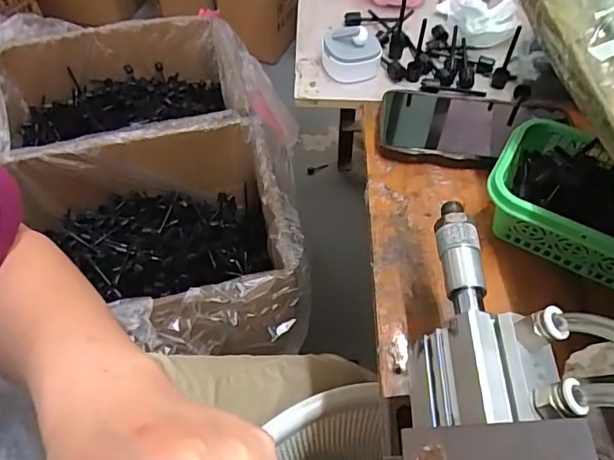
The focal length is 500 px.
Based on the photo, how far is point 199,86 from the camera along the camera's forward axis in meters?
1.078

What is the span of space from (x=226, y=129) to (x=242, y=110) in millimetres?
49

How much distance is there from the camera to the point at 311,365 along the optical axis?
0.590m

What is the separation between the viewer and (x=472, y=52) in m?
0.484

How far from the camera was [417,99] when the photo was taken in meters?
0.459

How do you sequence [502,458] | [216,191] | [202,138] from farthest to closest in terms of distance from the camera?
[216,191] → [202,138] → [502,458]

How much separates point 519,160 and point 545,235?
61 mm

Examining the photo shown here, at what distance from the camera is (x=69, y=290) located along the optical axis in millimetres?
287

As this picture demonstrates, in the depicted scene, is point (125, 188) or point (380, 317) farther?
point (125, 188)

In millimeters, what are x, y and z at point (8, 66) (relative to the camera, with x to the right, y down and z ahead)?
(-606, -333, 1031)

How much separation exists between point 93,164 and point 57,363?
636mm

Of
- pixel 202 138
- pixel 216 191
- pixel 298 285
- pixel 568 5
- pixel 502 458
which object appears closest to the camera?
pixel 502 458

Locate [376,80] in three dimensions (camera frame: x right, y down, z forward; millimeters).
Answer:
(68, -146, 477)

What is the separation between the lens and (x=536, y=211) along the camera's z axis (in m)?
0.310

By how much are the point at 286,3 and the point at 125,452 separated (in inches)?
58.45

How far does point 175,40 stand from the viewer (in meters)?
1.022

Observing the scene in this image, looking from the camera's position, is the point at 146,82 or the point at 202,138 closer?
the point at 202,138

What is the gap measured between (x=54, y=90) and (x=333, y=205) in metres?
0.726

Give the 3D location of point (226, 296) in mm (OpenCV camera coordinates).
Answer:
(-99, 83, 631)

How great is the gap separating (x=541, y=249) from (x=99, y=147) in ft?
2.222

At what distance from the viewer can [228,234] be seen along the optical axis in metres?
0.895

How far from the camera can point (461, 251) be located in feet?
0.897

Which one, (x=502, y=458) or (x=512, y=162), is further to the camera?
(x=512, y=162)
